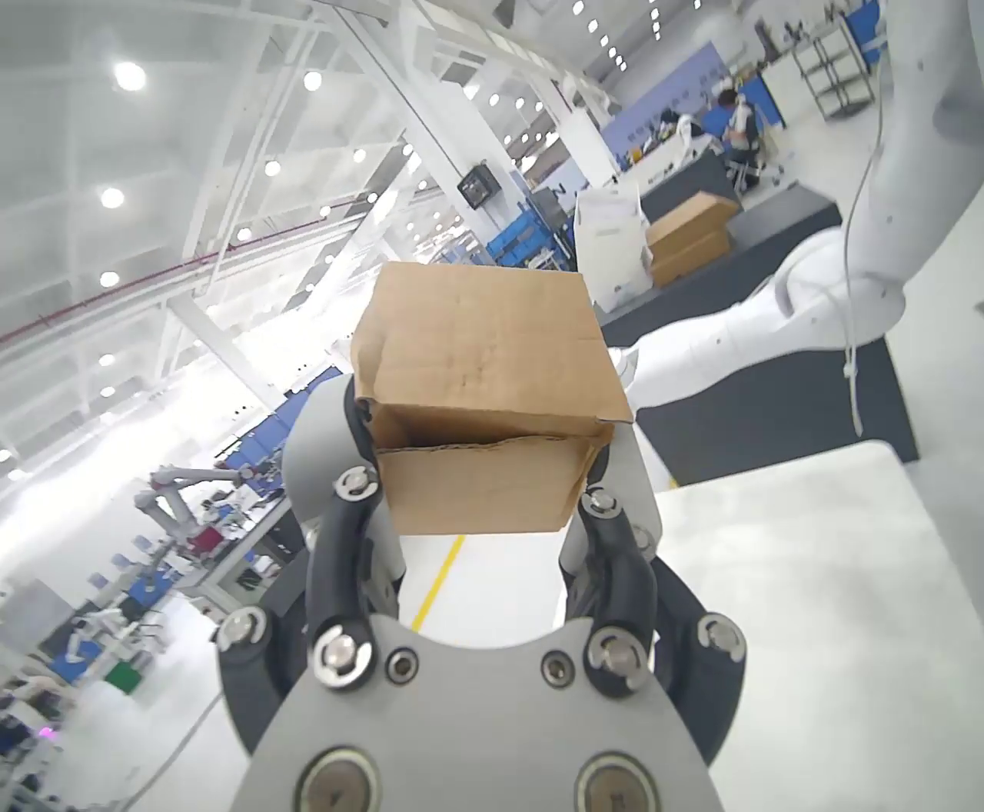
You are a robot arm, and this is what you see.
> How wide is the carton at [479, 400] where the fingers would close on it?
My estimate is 74 millimeters.
